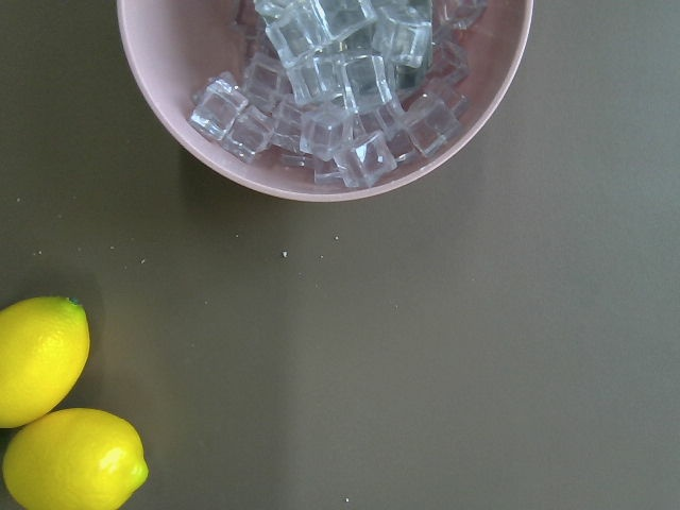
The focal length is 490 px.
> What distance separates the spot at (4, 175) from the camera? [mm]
I'd estimate 344 mm.
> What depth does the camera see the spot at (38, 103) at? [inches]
Maybe 13.4 in.
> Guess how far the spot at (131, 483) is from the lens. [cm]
30.3 cm, roughly.
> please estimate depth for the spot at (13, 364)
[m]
About 0.287 m.
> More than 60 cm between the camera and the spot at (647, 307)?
no
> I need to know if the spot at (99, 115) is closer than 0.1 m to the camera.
no
